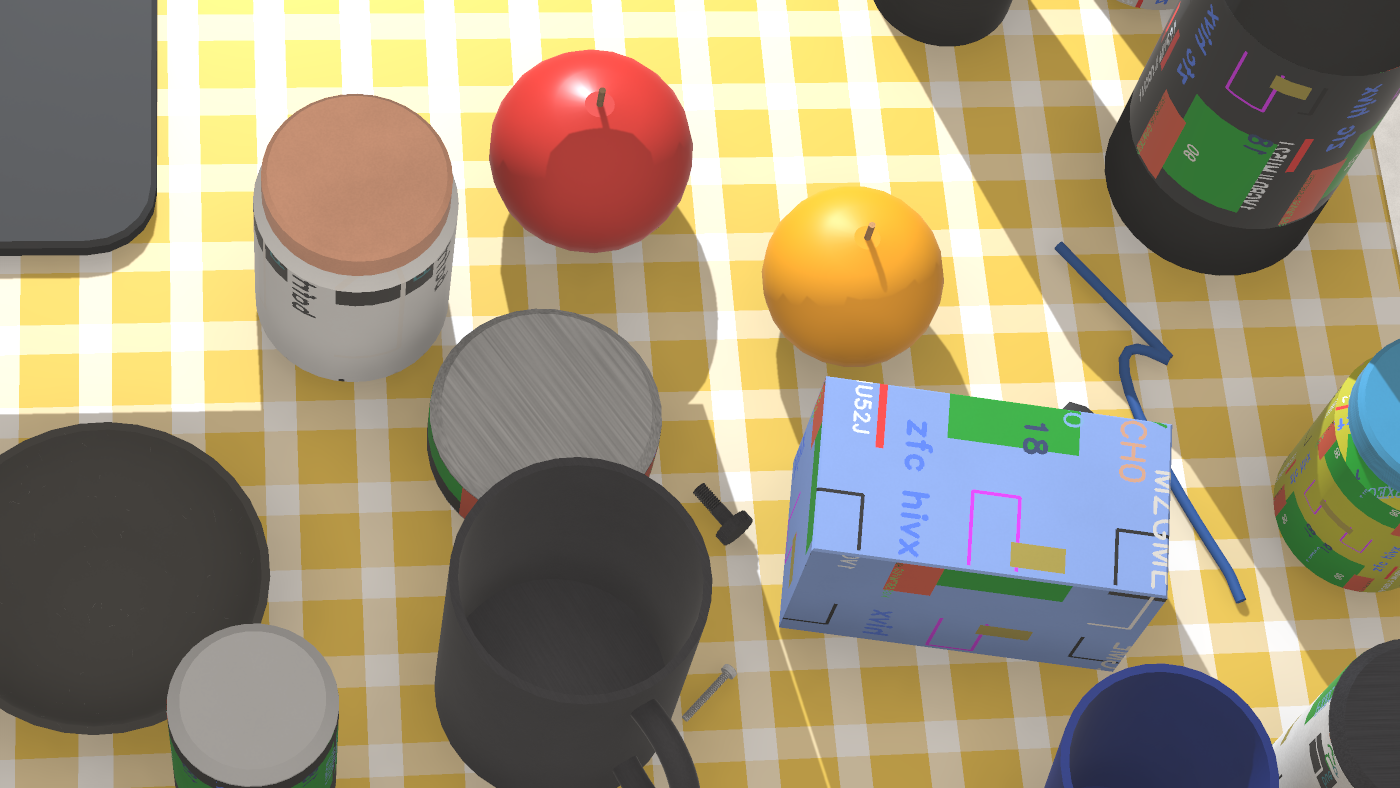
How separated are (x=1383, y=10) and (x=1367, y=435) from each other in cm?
15.1

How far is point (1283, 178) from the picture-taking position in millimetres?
1108

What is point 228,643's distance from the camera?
36.44 inches

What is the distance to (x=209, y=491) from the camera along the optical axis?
1070mm

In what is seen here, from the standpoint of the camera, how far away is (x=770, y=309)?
3.667 ft

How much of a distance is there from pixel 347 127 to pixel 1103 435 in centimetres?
28.9

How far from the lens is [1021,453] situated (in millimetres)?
1050

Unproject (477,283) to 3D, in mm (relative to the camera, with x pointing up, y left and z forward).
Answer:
(42, 85, 1138)

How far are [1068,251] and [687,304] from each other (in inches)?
6.06

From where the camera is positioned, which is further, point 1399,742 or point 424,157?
point 424,157

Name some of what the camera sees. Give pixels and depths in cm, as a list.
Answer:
- bolt (723,516): 110.0 cm

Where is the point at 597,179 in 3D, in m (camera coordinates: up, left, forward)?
(0.079, 0.038, 1.093)

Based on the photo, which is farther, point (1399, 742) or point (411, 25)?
point (411, 25)

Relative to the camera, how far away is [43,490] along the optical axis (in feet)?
3.508

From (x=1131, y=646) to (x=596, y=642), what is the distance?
19.4 cm

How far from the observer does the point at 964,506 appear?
103.8cm

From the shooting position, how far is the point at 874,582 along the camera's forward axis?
1046 millimetres
